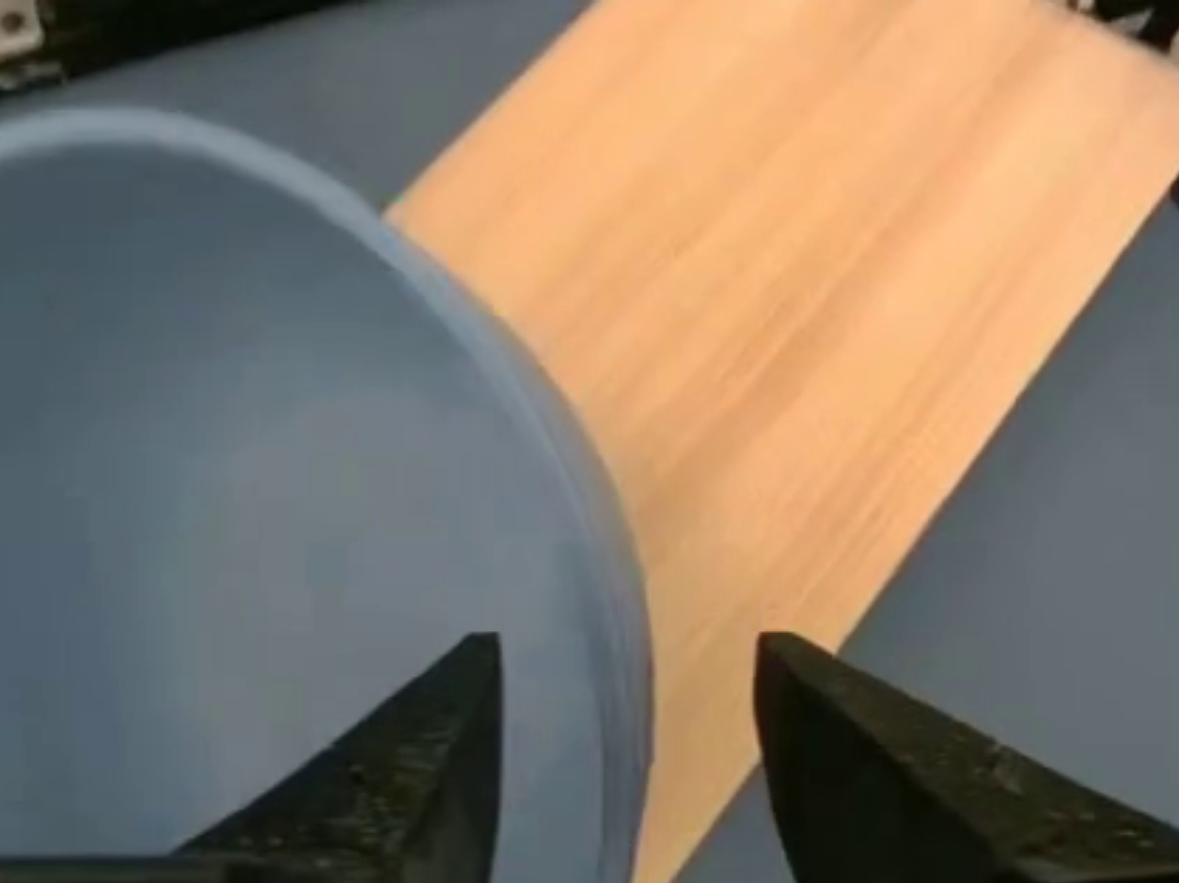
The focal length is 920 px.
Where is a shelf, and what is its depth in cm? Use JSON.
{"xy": [850, 314], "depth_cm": 28.6}
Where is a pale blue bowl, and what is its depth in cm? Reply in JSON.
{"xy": [148, 480], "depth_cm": 17.8}
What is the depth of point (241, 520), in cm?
18.1
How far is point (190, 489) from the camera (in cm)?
18.0
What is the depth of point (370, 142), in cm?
35.5
